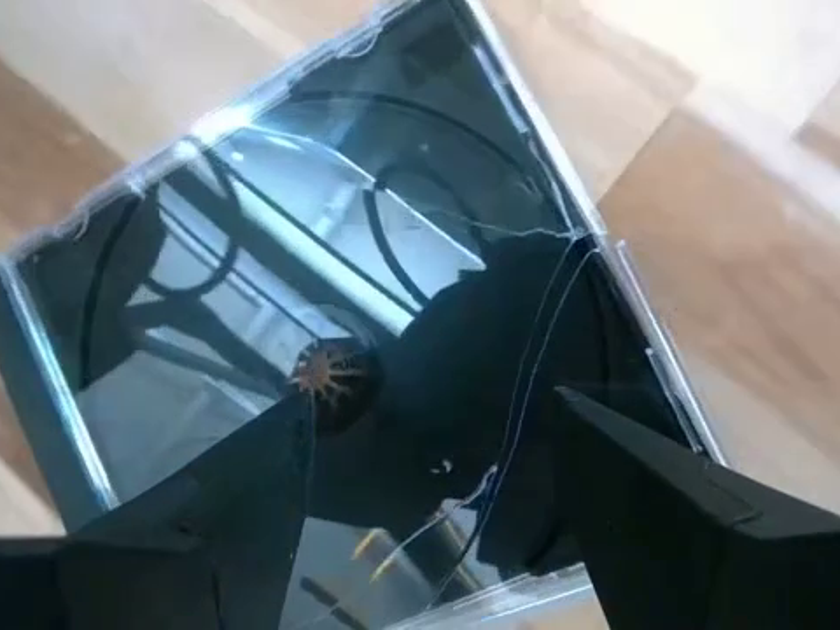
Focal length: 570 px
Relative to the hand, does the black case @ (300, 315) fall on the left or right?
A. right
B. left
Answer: B. left
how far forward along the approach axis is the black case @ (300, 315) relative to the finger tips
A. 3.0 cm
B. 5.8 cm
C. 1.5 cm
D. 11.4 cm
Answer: A. 3.0 cm
